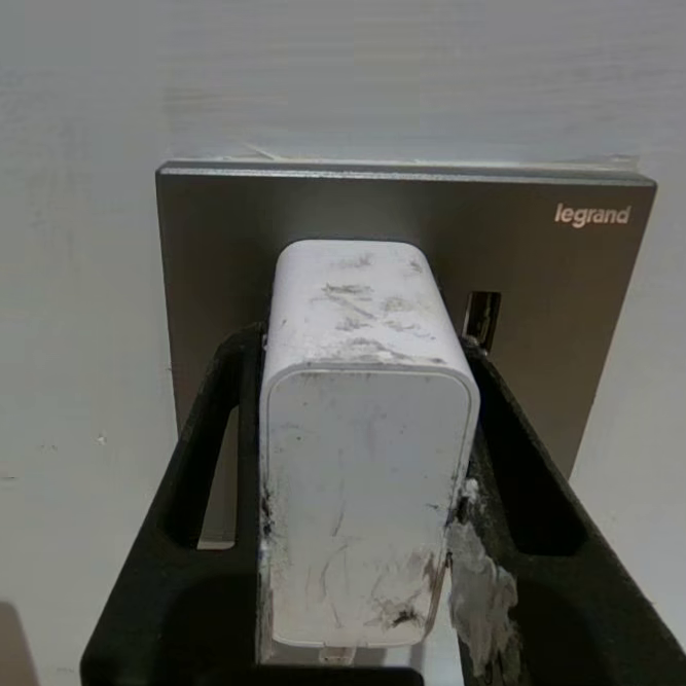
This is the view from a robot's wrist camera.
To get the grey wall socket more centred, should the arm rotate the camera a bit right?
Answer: yes
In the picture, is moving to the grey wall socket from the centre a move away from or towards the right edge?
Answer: towards
